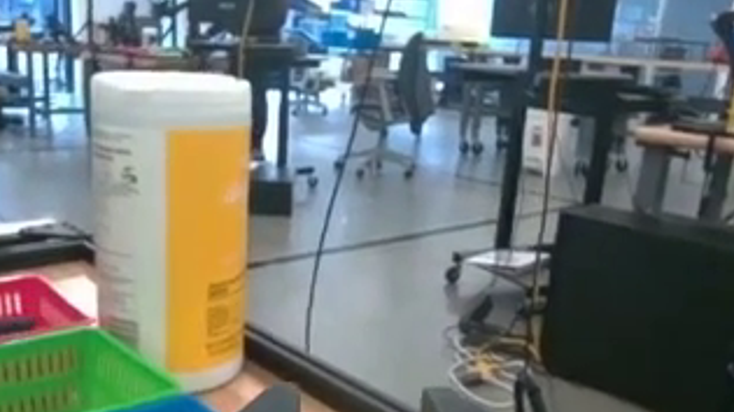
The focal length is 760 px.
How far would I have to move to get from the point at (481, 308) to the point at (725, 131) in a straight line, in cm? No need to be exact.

roughly 103 centimeters

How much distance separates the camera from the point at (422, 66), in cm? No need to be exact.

roughly 506 centimeters

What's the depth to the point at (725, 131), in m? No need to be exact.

roughly 2.51 meters

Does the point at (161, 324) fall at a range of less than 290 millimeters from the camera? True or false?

false

